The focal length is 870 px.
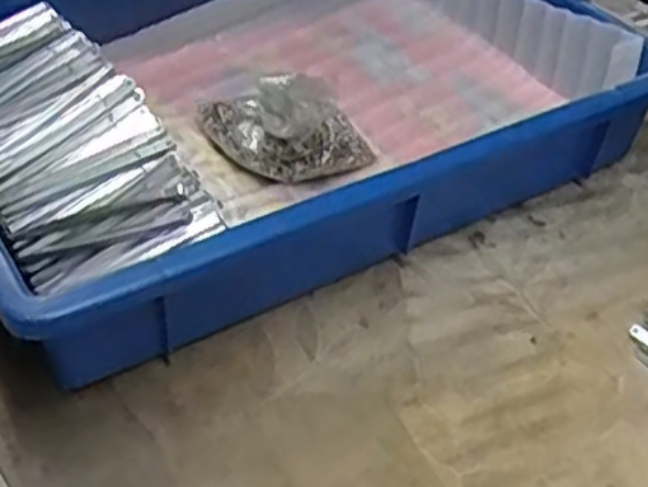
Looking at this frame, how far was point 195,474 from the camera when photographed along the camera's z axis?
39.6 cm

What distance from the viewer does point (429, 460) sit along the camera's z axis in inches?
16.26

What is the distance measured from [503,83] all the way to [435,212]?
18.0 centimetres

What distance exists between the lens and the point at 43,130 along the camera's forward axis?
1.477ft

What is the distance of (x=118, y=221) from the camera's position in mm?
407

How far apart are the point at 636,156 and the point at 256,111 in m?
0.260

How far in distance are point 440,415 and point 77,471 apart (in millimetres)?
173

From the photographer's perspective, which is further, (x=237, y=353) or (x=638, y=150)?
(x=638, y=150)

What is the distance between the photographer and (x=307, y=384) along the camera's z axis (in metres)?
0.438

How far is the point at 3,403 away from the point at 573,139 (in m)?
0.340

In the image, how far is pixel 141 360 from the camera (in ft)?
1.416

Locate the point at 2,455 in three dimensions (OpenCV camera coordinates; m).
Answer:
(-0.147, 0.097, 0.398)

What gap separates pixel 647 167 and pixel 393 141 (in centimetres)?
17.1

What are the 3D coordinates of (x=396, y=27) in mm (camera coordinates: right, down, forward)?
(56, -166, 672)

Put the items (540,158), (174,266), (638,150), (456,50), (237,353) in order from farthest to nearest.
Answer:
(456,50), (638,150), (540,158), (237,353), (174,266)

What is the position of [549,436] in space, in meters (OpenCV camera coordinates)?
(0.110, 0.094, 0.427)

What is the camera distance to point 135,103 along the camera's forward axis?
0.439m

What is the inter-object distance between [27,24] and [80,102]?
106 mm

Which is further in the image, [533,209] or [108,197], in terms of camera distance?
[533,209]

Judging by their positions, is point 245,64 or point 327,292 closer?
point 327,292

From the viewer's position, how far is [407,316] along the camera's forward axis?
1.556 feet

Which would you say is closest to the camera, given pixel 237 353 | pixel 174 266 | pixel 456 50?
pixel 174 266

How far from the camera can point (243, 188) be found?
53.2 cm
